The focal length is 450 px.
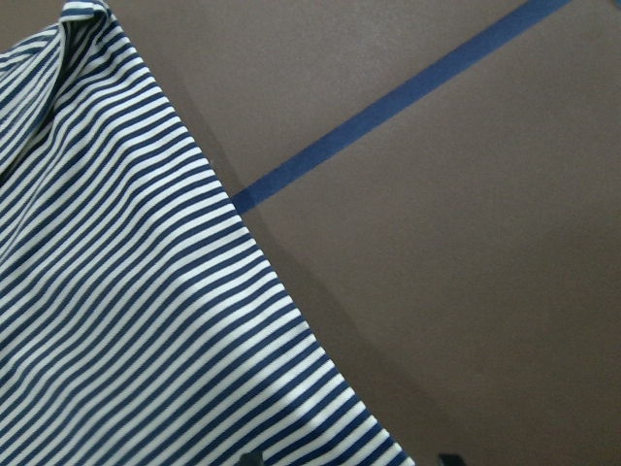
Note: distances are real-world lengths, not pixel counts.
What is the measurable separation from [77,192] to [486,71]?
0.193 meters

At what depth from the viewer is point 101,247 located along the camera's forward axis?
0.684ft

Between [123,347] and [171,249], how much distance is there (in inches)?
1.91

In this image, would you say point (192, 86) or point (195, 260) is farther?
point (192, 86)

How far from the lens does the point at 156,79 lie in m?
0.227

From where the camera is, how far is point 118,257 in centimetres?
20.5

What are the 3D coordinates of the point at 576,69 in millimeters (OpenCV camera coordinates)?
(107, -65, 180)

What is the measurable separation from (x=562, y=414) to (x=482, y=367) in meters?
0.032

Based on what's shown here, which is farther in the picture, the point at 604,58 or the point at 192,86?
the point at 192,86

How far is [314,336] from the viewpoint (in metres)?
0.193

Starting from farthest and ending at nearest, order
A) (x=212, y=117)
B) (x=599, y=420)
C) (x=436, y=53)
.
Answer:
(x=212, y=117) > (x=436, y=53) > (x=599, y=420)

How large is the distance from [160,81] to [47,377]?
0.495ft

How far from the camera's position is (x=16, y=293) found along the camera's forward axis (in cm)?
21.1

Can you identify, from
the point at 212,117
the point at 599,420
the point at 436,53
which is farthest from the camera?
the point at 212,117

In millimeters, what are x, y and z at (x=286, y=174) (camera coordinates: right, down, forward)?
(-11, -26, 204)

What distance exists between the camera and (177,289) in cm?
19.0

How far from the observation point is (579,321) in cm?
17.0

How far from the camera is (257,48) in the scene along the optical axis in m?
0.215

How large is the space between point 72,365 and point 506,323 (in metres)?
0.189

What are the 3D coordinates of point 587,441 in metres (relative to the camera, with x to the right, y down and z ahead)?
(0.102, 0.077, 0.165)

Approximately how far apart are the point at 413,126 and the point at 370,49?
42mm

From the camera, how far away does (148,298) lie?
195 mm

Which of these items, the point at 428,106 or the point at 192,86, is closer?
the point at 428,106
